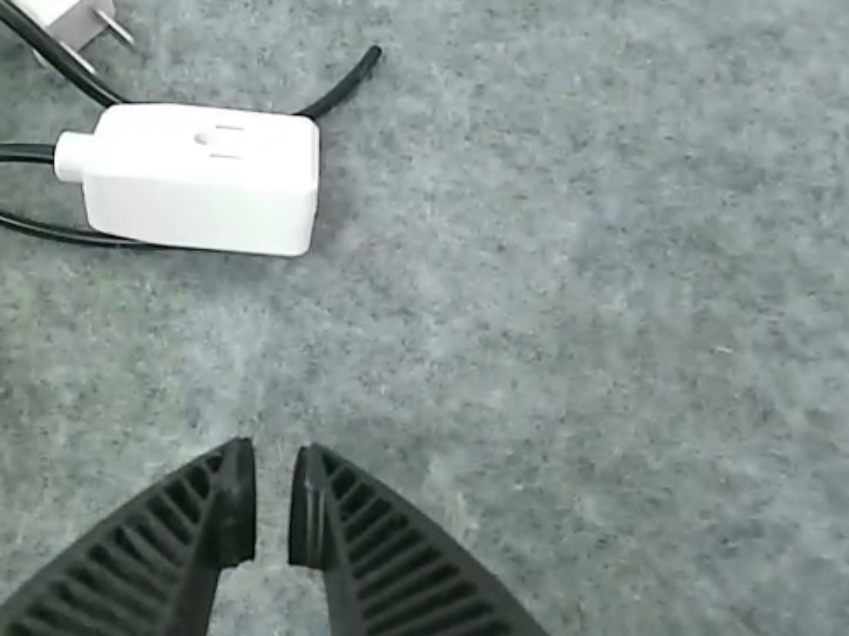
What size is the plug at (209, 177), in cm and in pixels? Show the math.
Actual size ≈ 5.7 cm
Edge pixels: (54, 165), (318, 187)
Size in the image = sqrt((318 - 54)^2 + (187 - 165)^2) = 265 px
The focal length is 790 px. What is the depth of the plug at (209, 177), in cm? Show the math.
Depth = focal length * actual size / size in the image = 790 * 5.7 / 265 = 17.0 cm
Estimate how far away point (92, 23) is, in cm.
20.5
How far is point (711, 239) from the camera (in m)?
0.193
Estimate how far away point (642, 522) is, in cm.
16.9
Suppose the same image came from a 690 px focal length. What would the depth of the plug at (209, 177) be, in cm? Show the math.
Depth = focal length * actual size / size in the image = 690 * 5.7 / 265 = 14.8 cm
